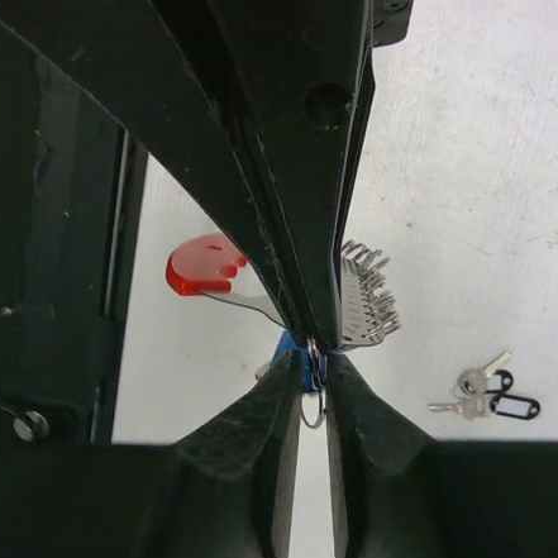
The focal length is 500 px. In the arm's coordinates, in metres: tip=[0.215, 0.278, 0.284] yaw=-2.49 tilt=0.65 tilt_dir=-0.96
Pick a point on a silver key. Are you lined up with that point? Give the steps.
Silver key: pixel (472, 380)
Spot straight below the gripper: (307, 252)
Gap right in the image ≈ 0.148 m
Gap up in the image ≈ -0.114 m
Image right, in the arm's axes = (cos(yaw), sin(yaw)) = (cos(-2.49), sin(-2.49)) = (-0.795, -0.606)
Image up, in the arm's axes = (-sin(yaw), cos(yaw)) = (0.606, -0.795)
Move = gap right × image right + gap up × image up = 0.148 × (-0.795, -0.606) + (-0.114) × (0.606, -0.795) = (-0.187, 0.001) m
Goal = tip + move = (0.215, 0.278) + (-0.187, 0.001) = (0.028, 0.279) m
Distance to move = √((-0.187)² + 0.001²) = 0.187 m
Lined up (within 0.02 m)? 0.187 ≥ 0.02, so no
